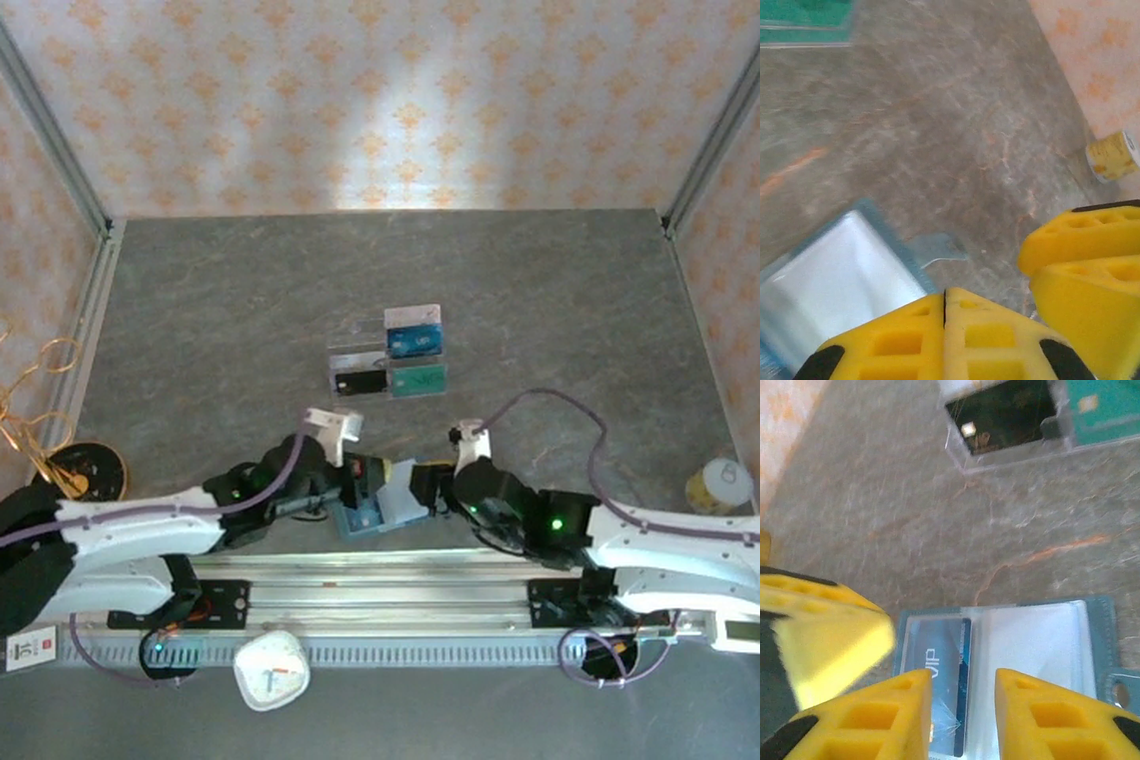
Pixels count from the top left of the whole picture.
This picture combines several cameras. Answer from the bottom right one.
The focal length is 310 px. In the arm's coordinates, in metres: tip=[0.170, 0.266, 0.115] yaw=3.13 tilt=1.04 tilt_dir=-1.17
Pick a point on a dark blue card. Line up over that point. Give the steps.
Dark blue card: pixel (940, 665)
Going straight down, the gripper lands at: (1070, 699)
Offset right in the picture: about -0.084 m
Offset up in the picture: about 0.025 m
Picture right, in the arm's axes = (cos(yaw), sin(yaw)) = (cos(3.13), sin(3.13)) = (-1.000, 0.012)
Picture up, in the arm's axes = (-sin(yaw), cos(yaw)) = (-0.012, -1.000)
Move = offset right * picture right + offset up * picture up = -0.084 * (-1.000, 0.012) + 0.025 * (-0.012, -1.000) = (0.084, -0.026) m
Target = tip + move = (0.170, 0.266) + (0.084, -0.026) = (0.254, 0.240) m
Distance to move = sqrt(0.084^2 + (-0.026)^2) = 0.088 m
Lined up before moving (within 0.02 m)? 0.088 >= 0.02, so no
